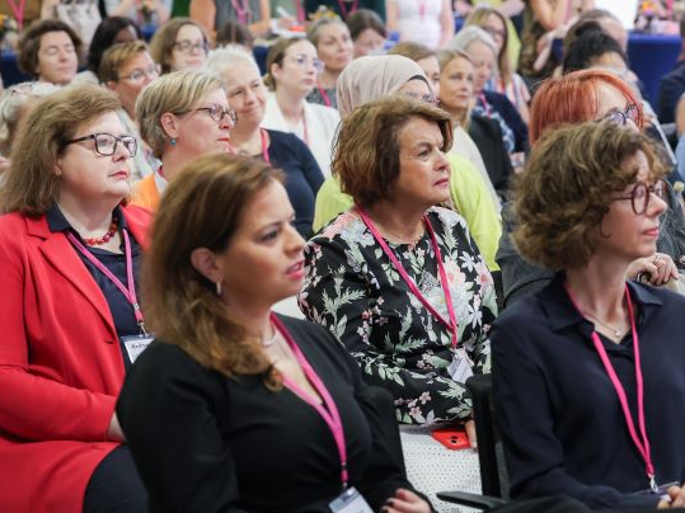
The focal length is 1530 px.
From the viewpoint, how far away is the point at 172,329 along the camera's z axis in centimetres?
242

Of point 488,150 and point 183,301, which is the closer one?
point 183,301

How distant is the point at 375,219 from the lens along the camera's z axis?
3493mm

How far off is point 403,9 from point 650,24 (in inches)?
58.8

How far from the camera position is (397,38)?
9.23 m

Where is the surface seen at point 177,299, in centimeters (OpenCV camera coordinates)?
(-26, 7, 245)

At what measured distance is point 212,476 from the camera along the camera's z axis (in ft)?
7.63

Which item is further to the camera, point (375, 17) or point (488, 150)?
point (375, 17)

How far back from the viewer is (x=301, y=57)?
629cm

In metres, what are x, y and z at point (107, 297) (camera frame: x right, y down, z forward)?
(-0.50, 0.09, 3.31)

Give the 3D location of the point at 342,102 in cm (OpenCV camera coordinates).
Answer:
(0, -48, 473)

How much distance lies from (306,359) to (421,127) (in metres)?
1.04

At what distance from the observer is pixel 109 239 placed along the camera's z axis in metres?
3.43

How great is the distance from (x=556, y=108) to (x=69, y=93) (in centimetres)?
123

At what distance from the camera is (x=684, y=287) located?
3500 millimetres

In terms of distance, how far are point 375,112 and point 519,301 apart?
2.85 feet

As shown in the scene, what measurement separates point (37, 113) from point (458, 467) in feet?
3.93

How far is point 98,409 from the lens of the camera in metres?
3.15

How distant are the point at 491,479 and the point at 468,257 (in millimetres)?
738

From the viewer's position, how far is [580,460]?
2.70 metres

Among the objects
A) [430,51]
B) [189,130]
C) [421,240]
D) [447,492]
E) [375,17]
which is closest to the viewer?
[447,492]

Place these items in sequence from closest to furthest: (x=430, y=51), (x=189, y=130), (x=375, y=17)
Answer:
(x=189, y=130) → (x=430, y=51) → (x=375, y=17)
